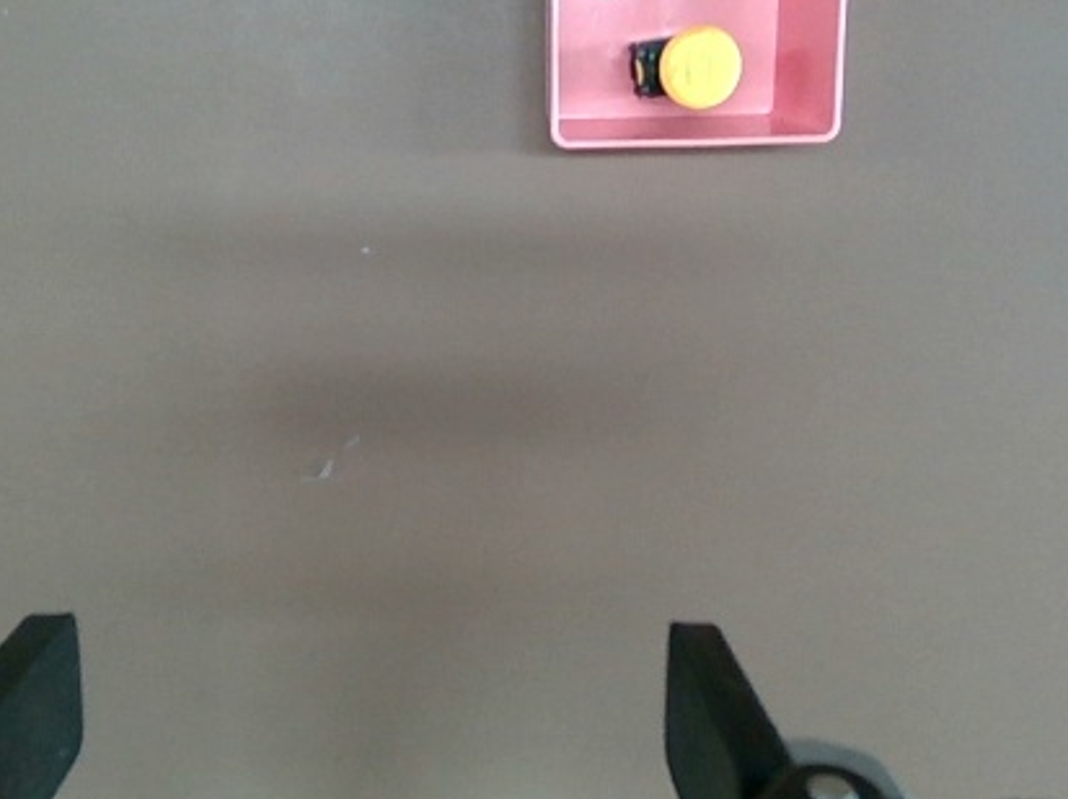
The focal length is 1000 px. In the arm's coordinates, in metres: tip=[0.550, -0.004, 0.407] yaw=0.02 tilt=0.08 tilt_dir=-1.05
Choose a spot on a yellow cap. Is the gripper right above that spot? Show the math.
Yellow cap: pixel (704, 58)
Where the gripper would land: (394, 253)
Gap right in the picture ≈ 0.147 m
Gap up in the picture ≈ 0.104 m
Picture right, in the arm's axes = (cos(yaw), sin(yaw)) = (cos(0.02), sin(0.02)) = (1.000, 0.020)
Picture up, in the arm's axes = (-sin(yaw), cos(yaw)) = (-0.020, 1.000)
Move = gap right · picture right + gap up · picture up = 0.147 · (1.000, 0.020) + 0.104 · (-0.020, 1.000) = (0.145, 0.107) m
New position = tip + move = (0.550, -0.004) + (0.145, 0.107) = (0.695, 0.103) m
Length of the move = √(0.145² + 0.107²) = 0.180 m
Lined up (within 0.02 m)? 0.180 ≥ 0.02, so no
